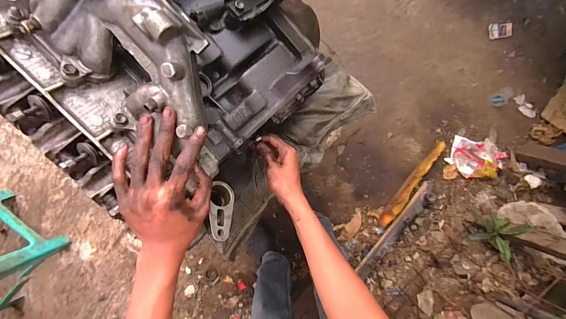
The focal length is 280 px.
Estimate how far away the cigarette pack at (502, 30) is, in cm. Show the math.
Edges: (488, 32), (512, 29)
True span ≈ 10.6 cm
Span in pixels = sqrt((512 - 488)^2 + (32 - 29)^2) = 24 px
Depth = focal length * true span / span in pixels = 280 * 10.6 / 24 = 123.7 cm
